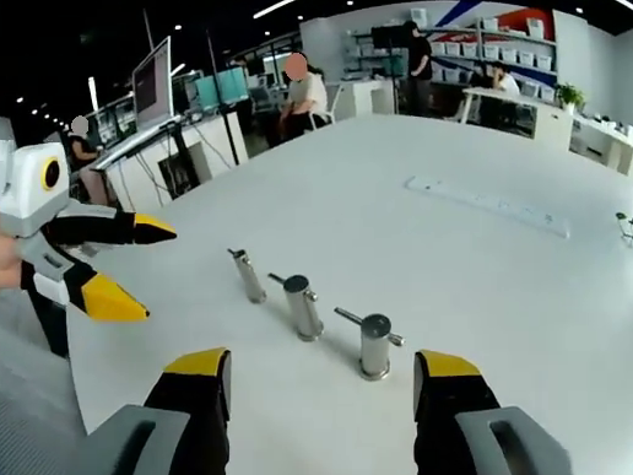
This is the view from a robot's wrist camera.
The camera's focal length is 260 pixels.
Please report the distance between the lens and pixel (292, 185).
0.489 m
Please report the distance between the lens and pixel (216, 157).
2.010 m
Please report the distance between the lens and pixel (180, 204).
0.518 m
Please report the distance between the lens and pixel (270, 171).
0.579 m
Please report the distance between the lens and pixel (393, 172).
0.482 m
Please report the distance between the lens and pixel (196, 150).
1.994 m
